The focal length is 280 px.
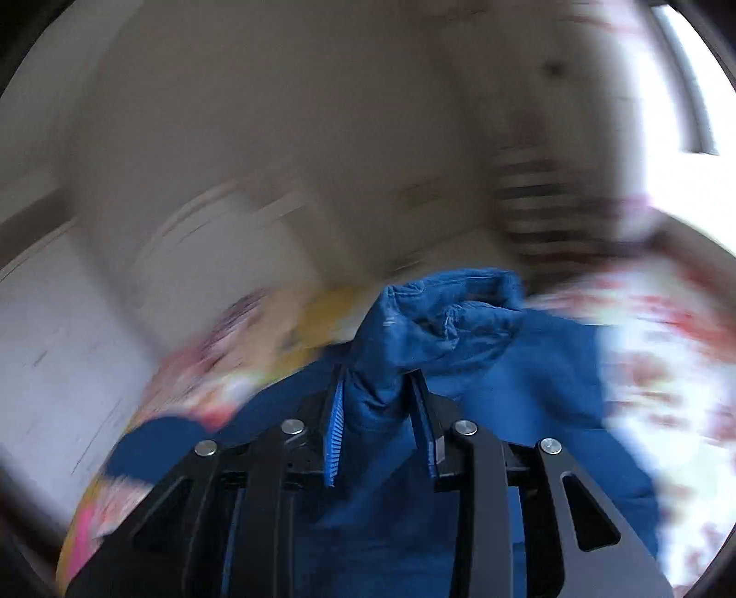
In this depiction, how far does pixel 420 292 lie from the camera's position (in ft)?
0.358

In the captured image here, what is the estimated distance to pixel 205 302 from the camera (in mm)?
1364

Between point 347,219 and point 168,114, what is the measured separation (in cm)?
106.6

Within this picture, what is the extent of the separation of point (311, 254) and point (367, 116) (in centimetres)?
58.4

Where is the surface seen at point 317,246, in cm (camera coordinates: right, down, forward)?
(-20.8, -22.8, 109.8)

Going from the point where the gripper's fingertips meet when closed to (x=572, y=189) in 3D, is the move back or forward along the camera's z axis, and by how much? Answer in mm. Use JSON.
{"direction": "forward", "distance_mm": 310}

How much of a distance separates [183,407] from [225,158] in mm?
995

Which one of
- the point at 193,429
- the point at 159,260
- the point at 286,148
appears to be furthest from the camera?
the point at 159,260

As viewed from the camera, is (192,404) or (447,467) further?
(192,404)

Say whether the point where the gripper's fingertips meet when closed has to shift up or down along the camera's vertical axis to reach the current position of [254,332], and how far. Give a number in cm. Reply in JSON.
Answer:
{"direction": "down", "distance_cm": 6.8}

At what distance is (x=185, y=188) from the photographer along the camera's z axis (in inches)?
42.06

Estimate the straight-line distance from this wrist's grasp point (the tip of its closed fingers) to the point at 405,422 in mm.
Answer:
28

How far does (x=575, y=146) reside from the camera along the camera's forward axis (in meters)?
0.358

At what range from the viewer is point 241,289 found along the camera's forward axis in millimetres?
1271

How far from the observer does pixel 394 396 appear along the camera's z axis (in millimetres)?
106

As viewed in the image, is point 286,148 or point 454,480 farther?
point 286,148

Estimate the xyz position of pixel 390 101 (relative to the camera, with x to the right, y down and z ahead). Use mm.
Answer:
(71, -696, 794)

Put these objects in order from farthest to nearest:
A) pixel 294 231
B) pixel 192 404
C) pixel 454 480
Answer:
pixel 294 231 → pixel 192 404 → pixel 454 480

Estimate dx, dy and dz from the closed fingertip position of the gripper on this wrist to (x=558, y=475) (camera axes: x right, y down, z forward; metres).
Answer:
(0.047, 0.007, -0.079)

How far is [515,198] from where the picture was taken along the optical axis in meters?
0.657

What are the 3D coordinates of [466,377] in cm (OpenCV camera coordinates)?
(4.4, 3.3, 12.0)

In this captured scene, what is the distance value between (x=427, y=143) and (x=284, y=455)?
1.012 meters

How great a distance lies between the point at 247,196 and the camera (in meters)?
1.050

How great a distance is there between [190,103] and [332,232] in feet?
3.087

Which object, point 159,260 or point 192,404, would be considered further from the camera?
point 159,260

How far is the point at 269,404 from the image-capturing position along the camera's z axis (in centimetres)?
41.3

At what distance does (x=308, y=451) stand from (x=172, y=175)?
1.515 m
